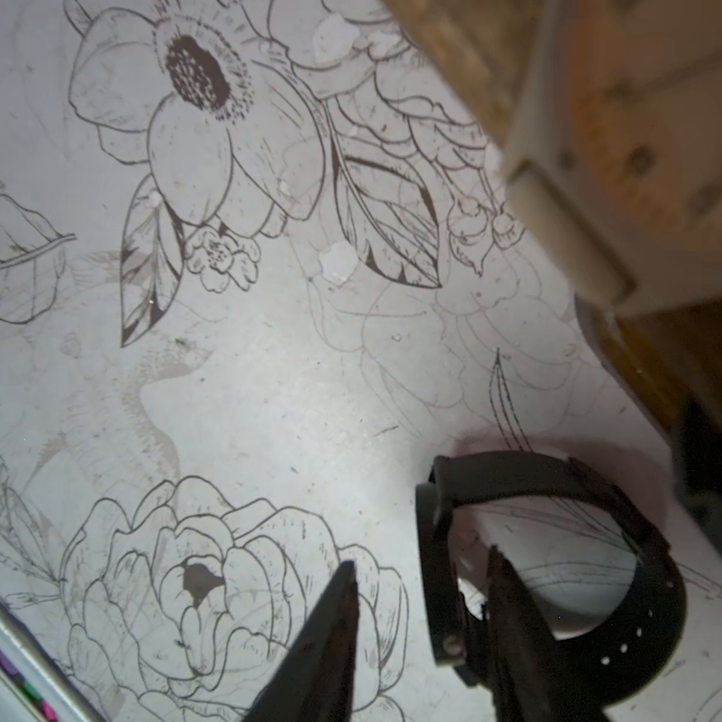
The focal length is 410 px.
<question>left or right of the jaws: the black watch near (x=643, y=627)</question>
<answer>right</answer>
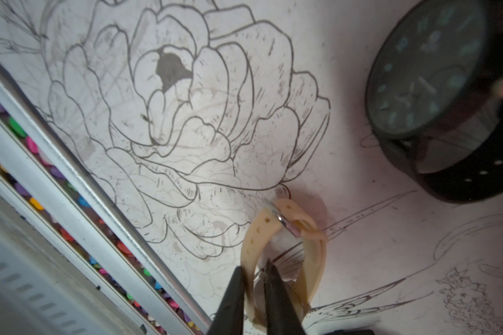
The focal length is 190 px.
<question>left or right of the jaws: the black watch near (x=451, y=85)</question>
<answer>right</answer>
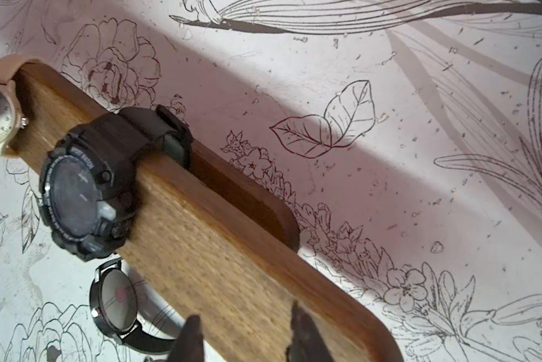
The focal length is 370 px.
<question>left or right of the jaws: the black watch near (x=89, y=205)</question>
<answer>left</answer>
